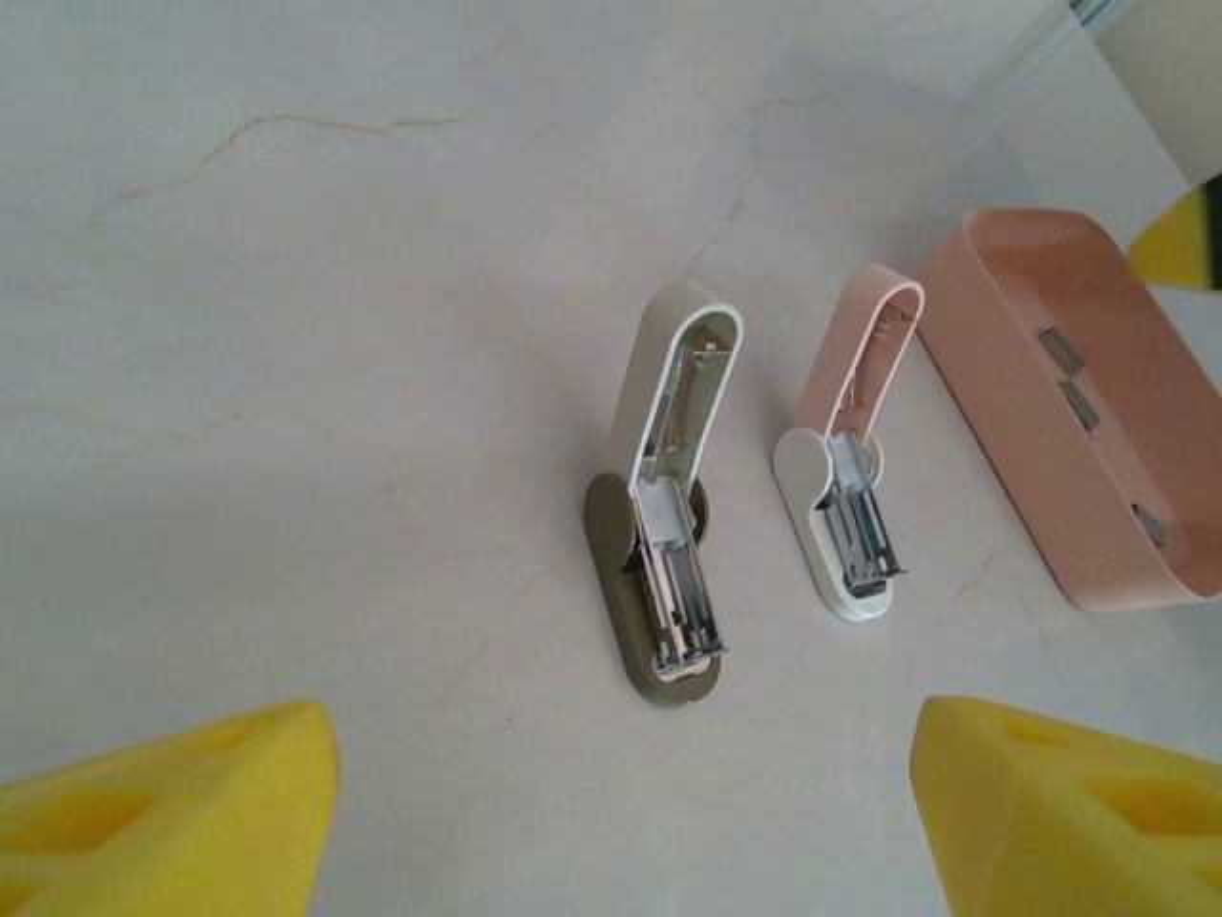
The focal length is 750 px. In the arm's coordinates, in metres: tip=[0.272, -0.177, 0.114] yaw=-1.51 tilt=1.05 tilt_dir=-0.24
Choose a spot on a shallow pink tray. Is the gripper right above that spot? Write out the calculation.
Shallow pink tray: pixel (1012, 411)
Where the gripper would land: (427, 808)
Error right in the image ~ 0.215 m
Error up in the image ~ 0.152 m
Image right, in the arm's axes = (cos(yaw), sin(yaw)) = (cos(-1.51), sin(-1.51)) = (0.061, -0.998)
Image up, in the arm's axes = (-sin(yaw), cos(yaw)) = (0.998, 0.061)
Move = error right * image right + error up * image up = 0.215 * (0.061, -0.998) + 0.152 * (0.998, 0.061) = (0.165, -0.205) m
Target = tip + move = (0.272, -0.177) + (0.165, -0.205) = (0.437, -0.382) m
Length of the move = sqrt(0.165**2 + (-0.205)**2) = 0.263 m
Lined up (within 0.02 m)? 0.263 >= 0.02, so no
